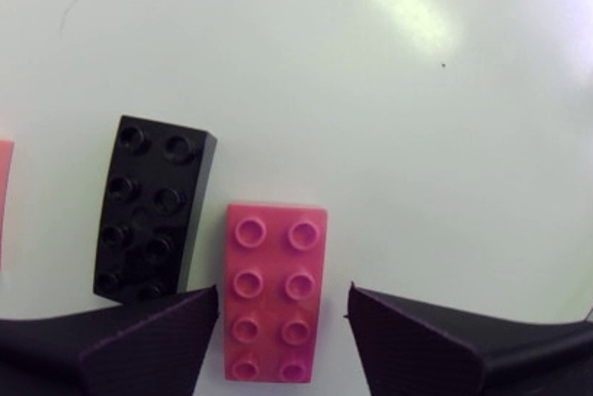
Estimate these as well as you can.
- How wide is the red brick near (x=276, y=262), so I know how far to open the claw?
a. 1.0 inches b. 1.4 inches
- b
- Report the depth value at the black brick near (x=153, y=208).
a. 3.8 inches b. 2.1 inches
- a
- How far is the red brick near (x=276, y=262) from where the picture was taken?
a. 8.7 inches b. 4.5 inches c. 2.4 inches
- b
